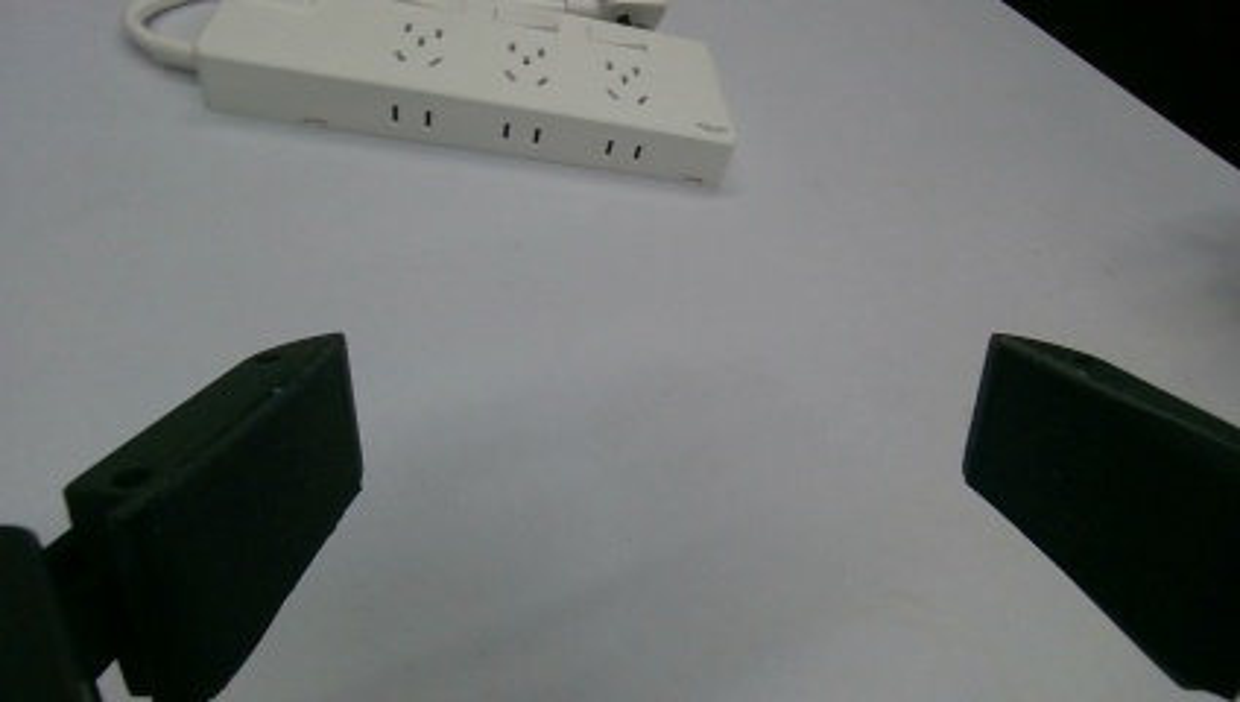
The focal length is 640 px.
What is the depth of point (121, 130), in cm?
22.6
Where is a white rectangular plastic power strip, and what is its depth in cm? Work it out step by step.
Position in the image: (527, 80)
Edge pixels: (202, 31), (726, 111)
Size in the image = sqrt((726 - 202)^2 + (111 - 31)^2) = 530 px
True size: about 20.9 cm
Depth = focal length * true size / size in the image = 640 * 20.9 / 530 = 25.2 cm
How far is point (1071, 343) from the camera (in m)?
0.288
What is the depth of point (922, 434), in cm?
23.2
